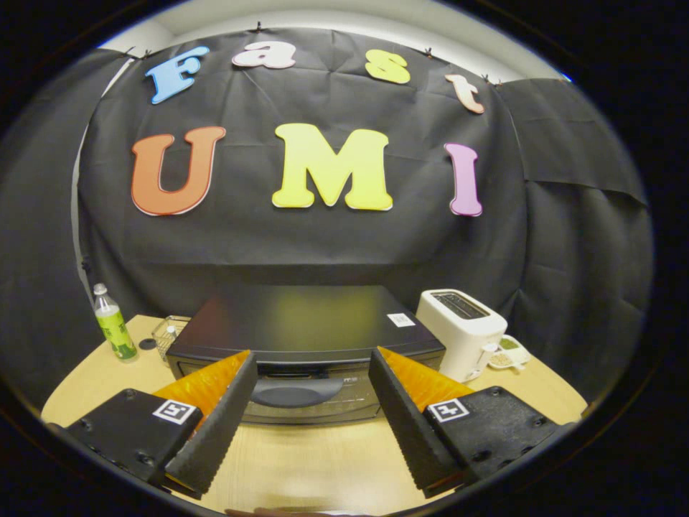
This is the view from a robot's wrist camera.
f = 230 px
Of the white slot toaster at (461, 330) and the curved door handle at (293, 393), the more remote from the camera is the white slot toaster.
The black toaster oven at (301, 323) lies at roughly 11.0 inches from the camera.
Depth-wise, of the surface at (484, 171) and the surface at (372, 331), the nearer is the surface at (372, 331).
Seen from the camera, the surface at (469, 255) lies at a depth of 30.0 inches.
The scene depth at the surface at (354, 433) is 10.2 inches.
